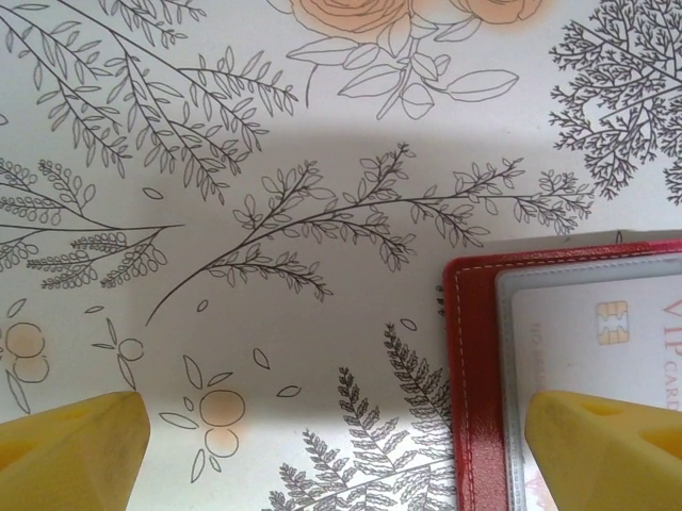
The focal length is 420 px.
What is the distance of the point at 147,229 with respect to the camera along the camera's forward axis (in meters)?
0.115

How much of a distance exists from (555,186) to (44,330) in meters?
0.150

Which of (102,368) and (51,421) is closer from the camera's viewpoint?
(51,421)

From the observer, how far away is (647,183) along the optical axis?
4.67 inches

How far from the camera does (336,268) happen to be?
0.117 m

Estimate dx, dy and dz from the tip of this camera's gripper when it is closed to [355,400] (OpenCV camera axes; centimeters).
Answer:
(0.1, 0.7, 2.5)

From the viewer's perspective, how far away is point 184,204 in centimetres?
11.5

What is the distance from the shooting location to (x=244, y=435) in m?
0.118

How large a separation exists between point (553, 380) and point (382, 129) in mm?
86

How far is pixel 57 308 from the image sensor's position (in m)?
0.115

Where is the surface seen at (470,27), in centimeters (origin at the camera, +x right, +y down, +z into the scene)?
(3.5, -6.4, 11.5)

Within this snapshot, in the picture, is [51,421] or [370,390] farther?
[370,390]

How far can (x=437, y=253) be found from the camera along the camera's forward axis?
0.118m

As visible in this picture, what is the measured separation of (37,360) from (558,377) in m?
0.147

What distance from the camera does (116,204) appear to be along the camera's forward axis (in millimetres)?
114

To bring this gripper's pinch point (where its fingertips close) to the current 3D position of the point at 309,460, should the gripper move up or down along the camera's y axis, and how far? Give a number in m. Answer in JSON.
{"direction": "down", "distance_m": 0.025}

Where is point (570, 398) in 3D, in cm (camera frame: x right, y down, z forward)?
(4.6, 2.9, 8.4)

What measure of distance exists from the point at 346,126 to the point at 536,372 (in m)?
0.087

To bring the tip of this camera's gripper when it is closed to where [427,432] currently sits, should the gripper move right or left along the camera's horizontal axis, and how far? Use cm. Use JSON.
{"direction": "right", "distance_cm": 2.2}

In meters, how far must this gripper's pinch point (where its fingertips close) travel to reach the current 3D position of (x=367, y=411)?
0.028

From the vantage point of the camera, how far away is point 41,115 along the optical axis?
0.112 metres

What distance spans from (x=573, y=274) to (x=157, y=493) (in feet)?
0.440

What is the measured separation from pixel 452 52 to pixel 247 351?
0.333ft

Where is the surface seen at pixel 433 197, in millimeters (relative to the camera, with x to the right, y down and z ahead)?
(25, -17, 117)

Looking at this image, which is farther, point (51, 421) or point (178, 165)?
point (178, 165)
